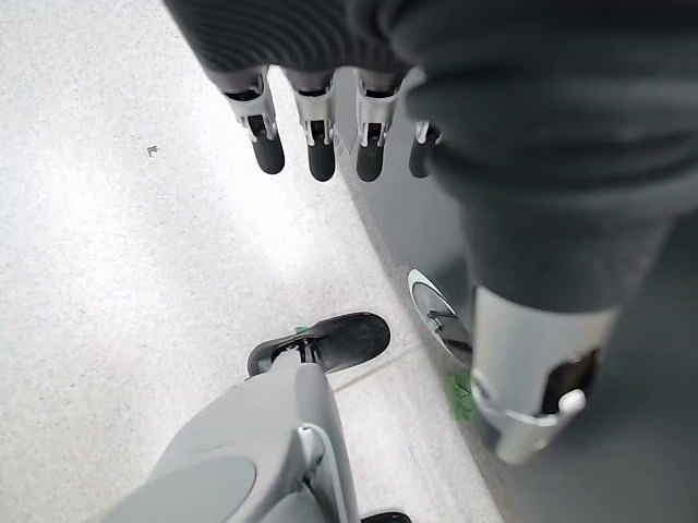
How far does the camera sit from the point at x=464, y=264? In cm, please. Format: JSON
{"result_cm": 29.8}
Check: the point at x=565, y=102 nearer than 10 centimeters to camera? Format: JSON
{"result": true}
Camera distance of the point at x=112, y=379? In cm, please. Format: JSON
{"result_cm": 44.1}
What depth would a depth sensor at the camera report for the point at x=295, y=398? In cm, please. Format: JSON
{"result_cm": 18.0}
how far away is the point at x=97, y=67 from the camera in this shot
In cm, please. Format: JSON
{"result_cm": 48.7}
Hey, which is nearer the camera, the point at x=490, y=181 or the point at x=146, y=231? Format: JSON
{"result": "point at x=490, y=181"}
